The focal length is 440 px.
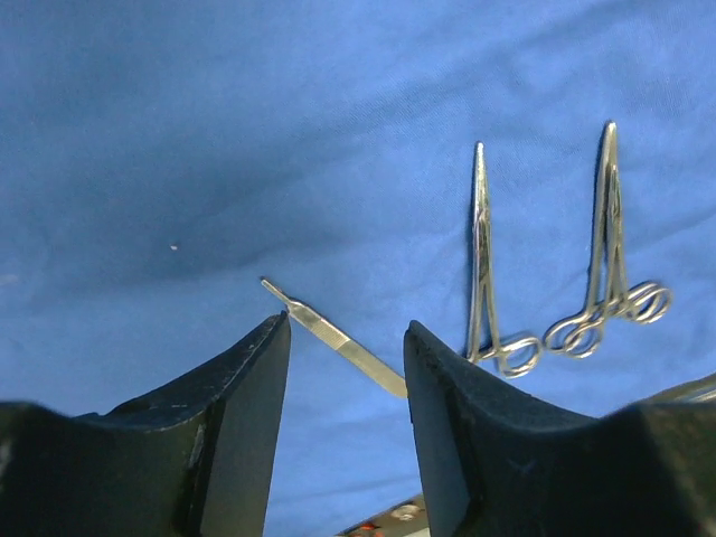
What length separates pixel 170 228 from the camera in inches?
6.04

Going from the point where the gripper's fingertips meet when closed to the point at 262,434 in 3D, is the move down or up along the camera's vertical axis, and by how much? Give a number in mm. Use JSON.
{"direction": "down", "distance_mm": 21}

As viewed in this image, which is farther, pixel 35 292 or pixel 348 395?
pixel 348 395

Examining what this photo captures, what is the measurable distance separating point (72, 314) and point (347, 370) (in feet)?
0.413

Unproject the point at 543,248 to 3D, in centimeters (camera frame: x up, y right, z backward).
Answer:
(1.0, 9.0, -20.4)

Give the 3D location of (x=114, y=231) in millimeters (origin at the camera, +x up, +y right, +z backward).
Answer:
(14, -81, -149)

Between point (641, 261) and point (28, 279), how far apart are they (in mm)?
275

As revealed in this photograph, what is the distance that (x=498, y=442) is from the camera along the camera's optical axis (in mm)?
54

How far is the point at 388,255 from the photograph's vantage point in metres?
0.185

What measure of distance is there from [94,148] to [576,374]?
285mm

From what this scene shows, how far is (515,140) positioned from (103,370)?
194 mm

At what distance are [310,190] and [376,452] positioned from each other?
0.195 metres

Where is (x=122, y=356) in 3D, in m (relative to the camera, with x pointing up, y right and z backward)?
(-0.036, -0.097, -0.185)

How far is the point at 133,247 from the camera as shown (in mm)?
155

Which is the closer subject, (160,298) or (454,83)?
(454,83)

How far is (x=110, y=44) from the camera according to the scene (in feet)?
0.384

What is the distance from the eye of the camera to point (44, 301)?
160 millimetres

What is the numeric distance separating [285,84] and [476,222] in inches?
3.72

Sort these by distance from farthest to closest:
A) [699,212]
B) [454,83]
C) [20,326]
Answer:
[699,212] → [20,326] → [454,83]

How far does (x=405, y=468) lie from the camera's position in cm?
30.5

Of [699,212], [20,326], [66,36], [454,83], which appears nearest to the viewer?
[66,36]

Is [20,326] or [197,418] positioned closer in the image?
[197,418]

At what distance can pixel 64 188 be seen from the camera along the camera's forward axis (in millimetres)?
137

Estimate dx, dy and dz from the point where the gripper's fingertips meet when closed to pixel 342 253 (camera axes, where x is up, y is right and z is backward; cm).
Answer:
(2.6, -0.1, -2.9)

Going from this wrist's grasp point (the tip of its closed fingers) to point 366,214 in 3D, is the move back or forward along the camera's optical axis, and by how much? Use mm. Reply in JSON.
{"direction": "forward", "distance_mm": 20}

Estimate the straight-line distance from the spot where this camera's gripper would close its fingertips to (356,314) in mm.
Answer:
53

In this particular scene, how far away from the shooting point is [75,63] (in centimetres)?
11.8
